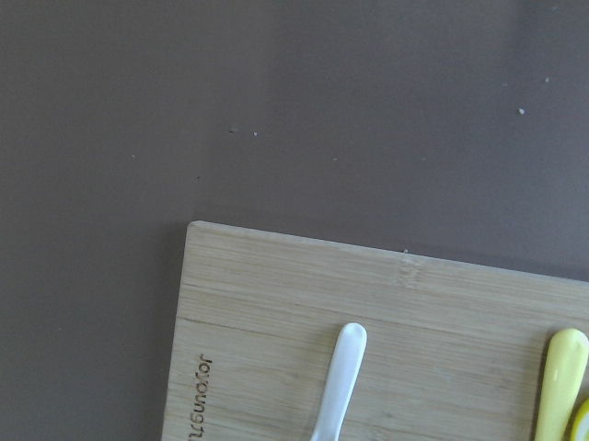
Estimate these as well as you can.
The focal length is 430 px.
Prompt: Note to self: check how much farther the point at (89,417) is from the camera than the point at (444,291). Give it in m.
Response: About 0.054 metres

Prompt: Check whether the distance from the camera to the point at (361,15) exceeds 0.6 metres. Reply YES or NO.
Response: NO

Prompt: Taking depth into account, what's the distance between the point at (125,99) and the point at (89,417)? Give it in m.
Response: About 0.232 metres

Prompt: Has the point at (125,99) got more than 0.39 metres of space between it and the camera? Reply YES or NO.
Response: NO

